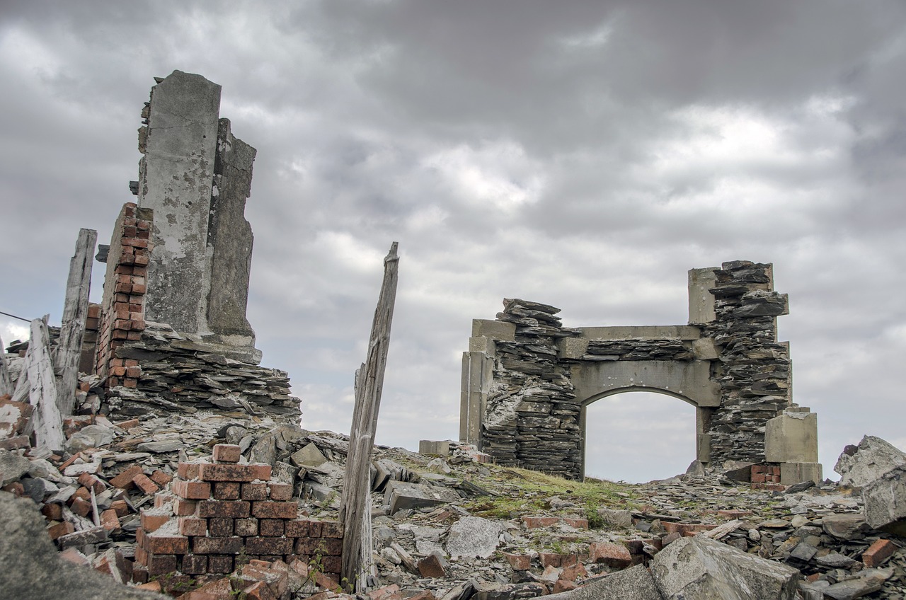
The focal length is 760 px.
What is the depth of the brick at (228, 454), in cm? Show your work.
Opposite edges: (212, 453), (240, 453)
True span ≈ 20.4 cm
Apparent span = 240 − 212 = 28 px
Depth = focal length × true span / apparent span = 760 × 20.4 / 28 = 553.7 cm
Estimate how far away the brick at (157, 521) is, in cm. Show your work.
Opposite edges: (140, 519), (169, 519)
True span ≈ 21.1 cm
Apparent span = 169 − 140 = 29 px
Depth = focal length × true span / apparent span = 760 × 21.1 / 29 = 553.0 cm
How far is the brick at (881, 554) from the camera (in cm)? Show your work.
Opposite edges: (863, 564), (891, 541)
True span ≈ 26.6 cm
Apparent span = √((891 − 863)² + (564 − 541)²) = 36 px
Depth = focal length × true span / apparent span = 760 × 26.6 / 36 = 561.6 cm
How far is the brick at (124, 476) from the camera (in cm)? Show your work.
Opposite edges: (114, 487), (142, 468)
True span ≈ 29.6 cm
Apparent span = √((142 − 114)² + (487 − 468)²) = 34 px
Depth = focal length × true span / apparent span = 760 × 29.6 / 34 = 661.6 cm
